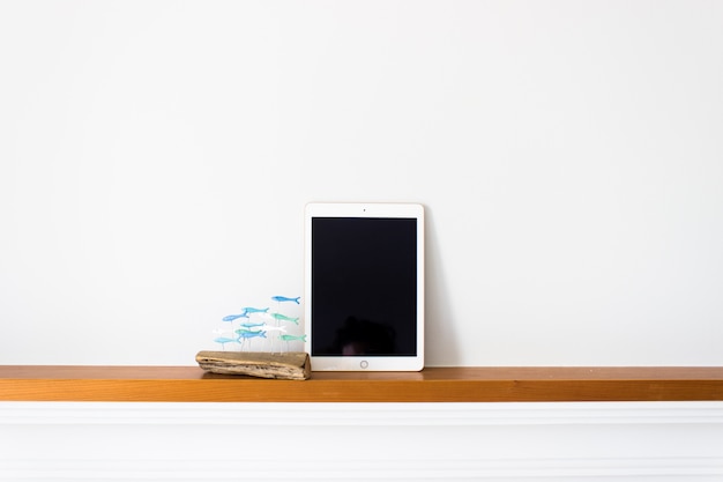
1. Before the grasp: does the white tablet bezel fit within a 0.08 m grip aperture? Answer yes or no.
no
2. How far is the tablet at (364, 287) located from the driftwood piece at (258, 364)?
0.2 m
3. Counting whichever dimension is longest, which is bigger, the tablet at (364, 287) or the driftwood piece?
the tablet
